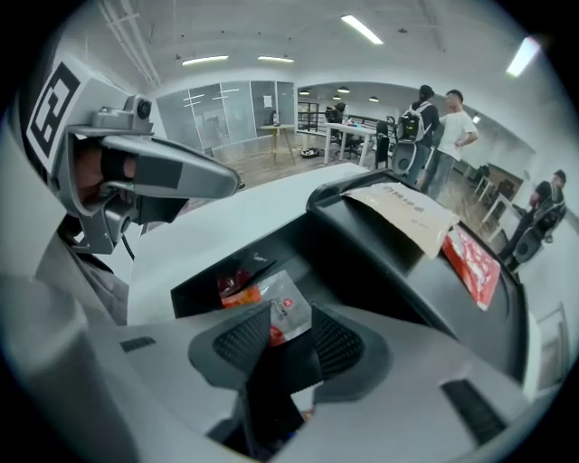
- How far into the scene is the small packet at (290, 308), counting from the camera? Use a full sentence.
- The z-distance from the camera to the small packet at (290, 308) is 10.8 cm.
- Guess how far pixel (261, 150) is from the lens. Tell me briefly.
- The camera is separated from pixel (261, 150) by 331.6 cm.
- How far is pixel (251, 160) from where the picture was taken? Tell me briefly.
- Along the camera's viewing axis, pixel (251, 160) is 276.5 cm out.
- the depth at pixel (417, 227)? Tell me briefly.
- The distance between the lens and pixel (417, 227) is 7.1 cm.
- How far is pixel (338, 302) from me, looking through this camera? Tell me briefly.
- Measured from the camera, pixel (338, 302) is 11.5 cm away.
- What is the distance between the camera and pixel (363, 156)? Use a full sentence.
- The distance between the camera and pixel (363, 156) comes out to 177.1 cm.
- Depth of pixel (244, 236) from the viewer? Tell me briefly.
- Pixel (244, 236) has a depth from the camera of 19.0 cm.
